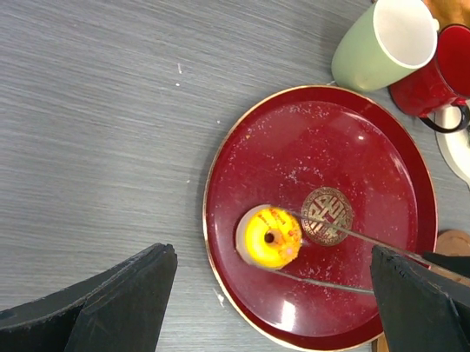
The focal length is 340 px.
Question: As pictured, is the red tray seen at 315,151 to the left or the right of the gripper fingers?
Answer: right

Question: Which side of the image would the red tray seen at 315,151 move toward on its way to the red mug seen at 454,77, the left or the right?
Answer: right

Question: For the red tray seen at 315,151 to reach the red mug seen at 454,77, which vertical direction in the image does it need to move?
Answer: up

